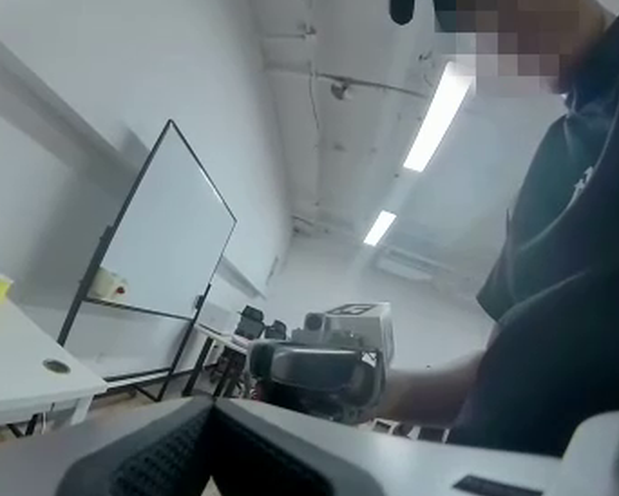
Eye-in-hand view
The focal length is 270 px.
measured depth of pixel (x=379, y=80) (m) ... 2.37
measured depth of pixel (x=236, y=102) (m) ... 1.97
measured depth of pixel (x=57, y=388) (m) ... 0.32
